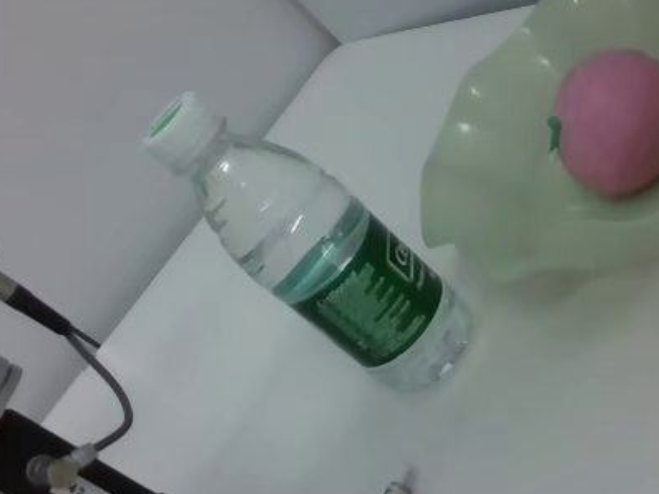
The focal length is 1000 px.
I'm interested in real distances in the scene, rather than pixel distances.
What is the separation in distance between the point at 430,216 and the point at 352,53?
44.9 cm

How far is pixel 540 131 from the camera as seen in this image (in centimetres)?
51.9

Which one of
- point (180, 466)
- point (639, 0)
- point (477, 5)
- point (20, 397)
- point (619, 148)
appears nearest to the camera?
point (619, 148)

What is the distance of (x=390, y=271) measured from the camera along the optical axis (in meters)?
0.457

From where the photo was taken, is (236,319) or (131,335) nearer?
(236,319)

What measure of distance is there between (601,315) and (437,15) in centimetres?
42.5

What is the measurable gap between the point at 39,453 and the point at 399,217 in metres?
0.314

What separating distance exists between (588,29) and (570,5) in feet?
0.051

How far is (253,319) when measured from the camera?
0.687m

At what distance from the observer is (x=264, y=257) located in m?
0.448

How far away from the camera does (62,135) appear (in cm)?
85.3

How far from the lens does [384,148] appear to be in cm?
71.4

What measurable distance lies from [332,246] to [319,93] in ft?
1.533

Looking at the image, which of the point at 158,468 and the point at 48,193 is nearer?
the point at 158,468

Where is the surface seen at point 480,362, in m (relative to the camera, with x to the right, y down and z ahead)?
(0.071, 0.055, 0.469)

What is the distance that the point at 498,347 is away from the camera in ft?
1.527

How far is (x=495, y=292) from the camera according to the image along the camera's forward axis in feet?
1.633

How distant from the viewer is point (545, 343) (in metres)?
0.442

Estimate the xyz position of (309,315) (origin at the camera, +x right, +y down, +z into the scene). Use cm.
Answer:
(-0.9, 3.2, 46.4)

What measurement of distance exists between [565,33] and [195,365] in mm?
342

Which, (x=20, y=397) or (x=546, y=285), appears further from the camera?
(x=20, y=397)

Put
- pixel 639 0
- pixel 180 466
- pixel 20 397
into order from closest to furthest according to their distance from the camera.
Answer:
pixel 639 0 → pixel 180 466 → pixel 20 397

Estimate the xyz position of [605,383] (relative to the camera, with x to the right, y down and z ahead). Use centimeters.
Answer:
(11.1, 5.5, 39.8)
